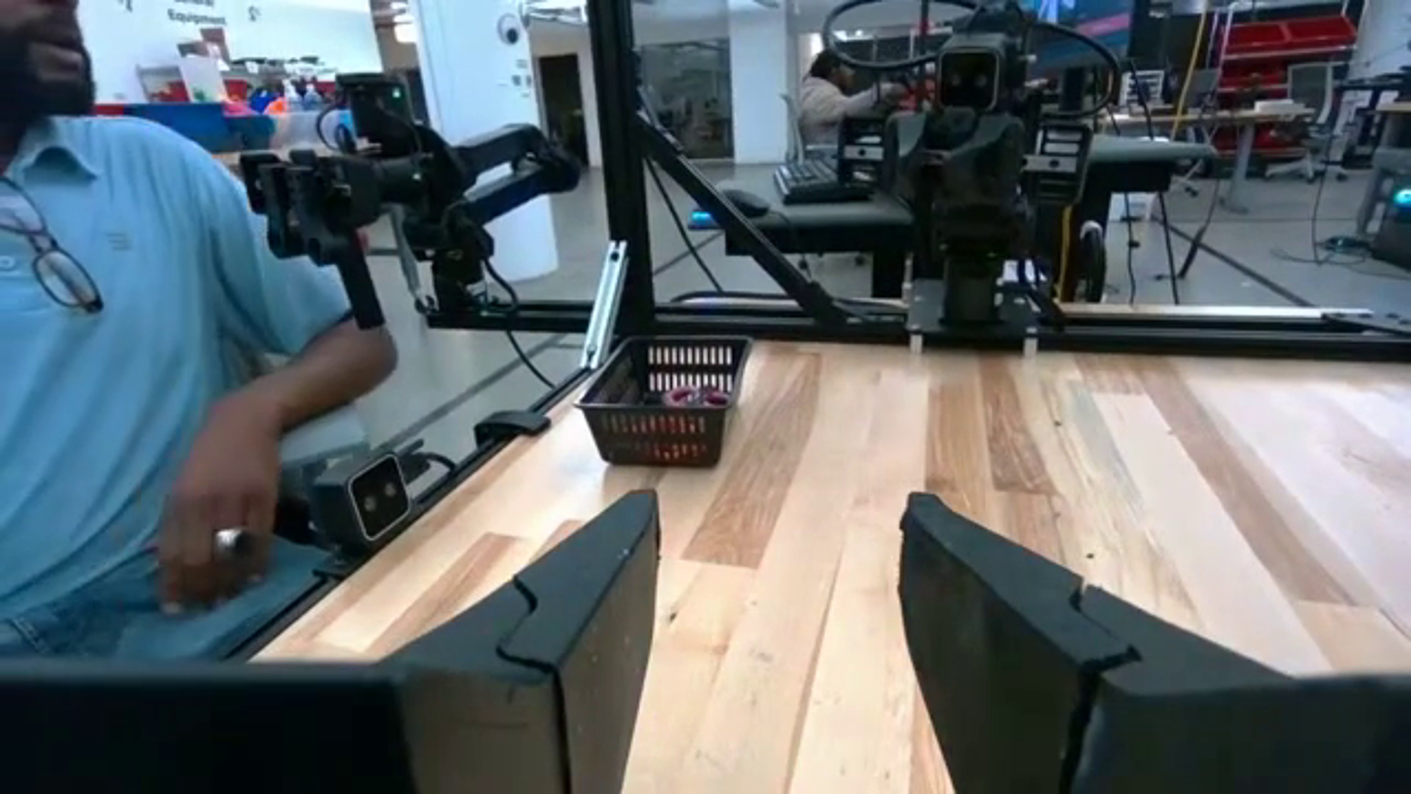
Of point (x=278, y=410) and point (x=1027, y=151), point (x=278, y=410) is lower.
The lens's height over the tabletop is twenty-five centimetres.
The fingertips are nineteen centimetres off the tabletop.
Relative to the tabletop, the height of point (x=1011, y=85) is twenty-four centimetres.
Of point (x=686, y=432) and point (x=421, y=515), point (x=421, y=515) is lower.
